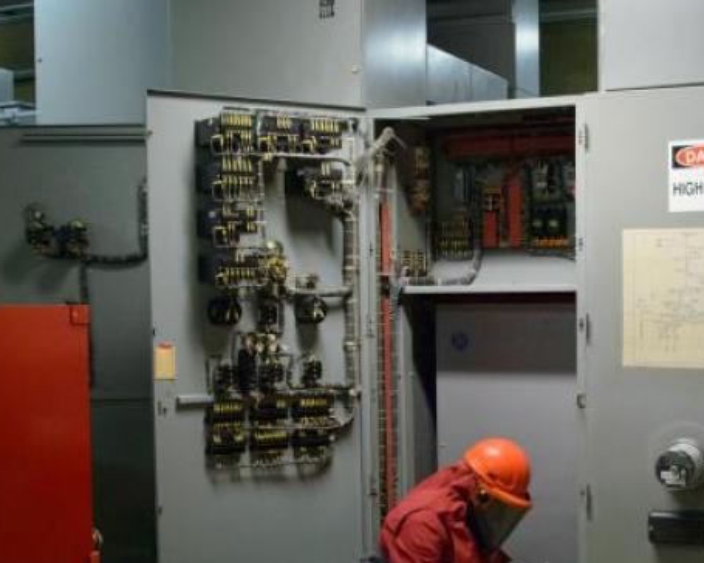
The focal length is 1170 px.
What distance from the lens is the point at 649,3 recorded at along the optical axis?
12.6 feet

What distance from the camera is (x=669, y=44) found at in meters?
3.82

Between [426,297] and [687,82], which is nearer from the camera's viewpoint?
[687,82]

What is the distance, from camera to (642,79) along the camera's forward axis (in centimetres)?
386

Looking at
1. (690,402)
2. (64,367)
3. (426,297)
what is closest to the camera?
(64,367)

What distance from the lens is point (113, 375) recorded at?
467 cm

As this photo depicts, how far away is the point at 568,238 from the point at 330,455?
1196 millimetres

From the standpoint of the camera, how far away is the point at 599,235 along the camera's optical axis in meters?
3.91

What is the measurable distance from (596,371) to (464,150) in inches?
43.4

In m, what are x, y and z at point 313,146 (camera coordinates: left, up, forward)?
(0.13, 0.46, 4.13)

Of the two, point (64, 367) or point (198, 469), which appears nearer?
point (64, 367)

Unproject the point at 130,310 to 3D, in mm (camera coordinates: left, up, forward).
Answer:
(844, -118, 4643)

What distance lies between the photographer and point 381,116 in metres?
4.28

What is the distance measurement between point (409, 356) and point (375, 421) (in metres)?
0.33

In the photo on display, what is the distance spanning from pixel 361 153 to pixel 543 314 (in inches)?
36.1

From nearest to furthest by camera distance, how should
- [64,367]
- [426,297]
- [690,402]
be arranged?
[64,367]
[690,402]
[426,297]

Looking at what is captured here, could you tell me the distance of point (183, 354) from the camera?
13.0 feet

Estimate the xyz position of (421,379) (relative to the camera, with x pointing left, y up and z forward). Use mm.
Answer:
(-275, -387, 4592)

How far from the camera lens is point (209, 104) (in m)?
4.06

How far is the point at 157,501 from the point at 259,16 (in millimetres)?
1834

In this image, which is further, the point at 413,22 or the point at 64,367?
the point at 413,22

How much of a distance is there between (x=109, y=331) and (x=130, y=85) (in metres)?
1.20

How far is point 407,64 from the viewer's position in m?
4.64
